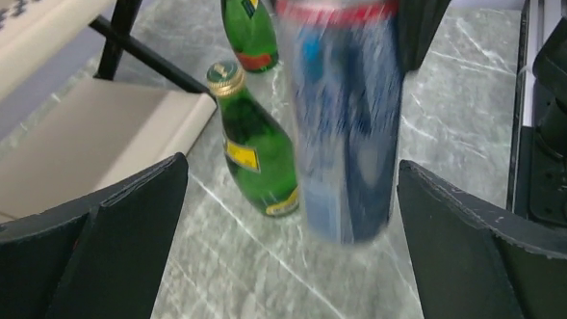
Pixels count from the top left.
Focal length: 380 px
1. If a second camera were placed far out along the first camera's view direction, facing back at it, which object would it see as more distant, the blue can @ <336, 12> or the bottle @ <247, 24>?
The blue can.
2. Suppose a leash fixed at the camera lets a toy go as far as the blue can @ <336, 12> at most. Could the toy get to the bottle @ <247, 24>?
No.
3. Suppose someone rolled the blue can @ <336, 12> directly at the bottle @ <247, 24>. Would it head toward the right or left of the photo?
Left.
